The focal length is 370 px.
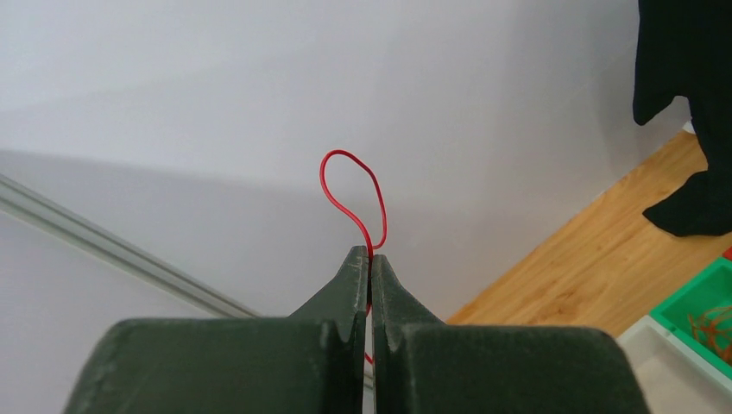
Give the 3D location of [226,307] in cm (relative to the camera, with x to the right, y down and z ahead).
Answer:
(-27.7, 18.3, 70.3)

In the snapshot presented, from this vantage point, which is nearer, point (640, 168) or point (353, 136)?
point (353, 136)

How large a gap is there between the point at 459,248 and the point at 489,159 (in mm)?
198

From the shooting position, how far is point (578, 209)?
2.553 feet

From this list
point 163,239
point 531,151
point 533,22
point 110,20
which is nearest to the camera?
point 110,20

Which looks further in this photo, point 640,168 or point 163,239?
point 640,168

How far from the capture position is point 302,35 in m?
0.529

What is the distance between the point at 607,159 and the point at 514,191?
19.8cm

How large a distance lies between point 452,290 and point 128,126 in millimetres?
676

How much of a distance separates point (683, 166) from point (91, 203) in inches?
40.60

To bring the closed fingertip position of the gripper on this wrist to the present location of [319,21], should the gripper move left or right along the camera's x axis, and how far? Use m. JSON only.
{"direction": "left", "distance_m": 0.074}

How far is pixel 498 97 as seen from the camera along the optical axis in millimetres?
628

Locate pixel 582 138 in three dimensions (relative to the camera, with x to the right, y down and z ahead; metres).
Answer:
(0.395, -0.137, 0.697)

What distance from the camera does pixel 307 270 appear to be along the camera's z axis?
727 mm

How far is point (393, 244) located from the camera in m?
0.734

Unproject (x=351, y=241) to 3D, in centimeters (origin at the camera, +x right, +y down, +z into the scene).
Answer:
(-4.0, 5.8, 71.3)

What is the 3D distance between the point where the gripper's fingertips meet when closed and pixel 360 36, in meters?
0.480

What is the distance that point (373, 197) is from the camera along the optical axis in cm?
67.6

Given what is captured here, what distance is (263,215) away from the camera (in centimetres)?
65.3

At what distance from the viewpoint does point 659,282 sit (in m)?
0.603

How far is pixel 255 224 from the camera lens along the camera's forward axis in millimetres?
658

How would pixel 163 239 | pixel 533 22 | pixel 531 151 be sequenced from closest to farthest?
pixel 533 22 → pixel 163 239 → pixel 531 151

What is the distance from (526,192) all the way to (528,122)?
144 millimetres

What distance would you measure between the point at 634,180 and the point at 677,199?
0.365 ft

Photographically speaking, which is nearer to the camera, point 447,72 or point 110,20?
point 110,20

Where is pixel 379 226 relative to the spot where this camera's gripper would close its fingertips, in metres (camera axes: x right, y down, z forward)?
(0.013, 0.011, 0.559)

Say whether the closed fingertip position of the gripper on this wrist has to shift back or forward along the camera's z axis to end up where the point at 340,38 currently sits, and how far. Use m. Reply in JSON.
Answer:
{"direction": "forward", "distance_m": 0.391}
